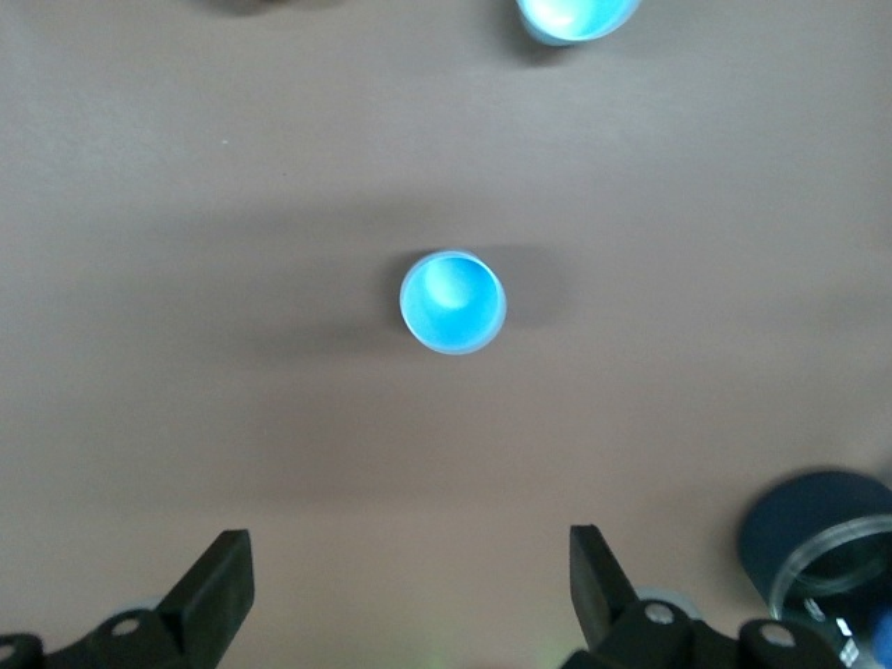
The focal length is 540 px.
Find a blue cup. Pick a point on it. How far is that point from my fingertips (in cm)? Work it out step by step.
Where the fingertips would meet: at (414, 533), depth ≈ 16.4 cm
Blue cup: at (453, 305), depth ≈ 45.2 cm
Forward = object depth - fingertip depth = 45.2 - 16.4 = 28.8 cm
Right of the fingertips ≈ 1.4 cm
Down from the fingertips ≈ -8.5 cm
Total distance = √(forward² + right² + down²) = √(28.8² + 1.4² + (-8.5)²) = 30.1 cm
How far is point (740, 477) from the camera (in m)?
0.52
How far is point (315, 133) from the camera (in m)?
0.43
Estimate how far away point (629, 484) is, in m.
0.53
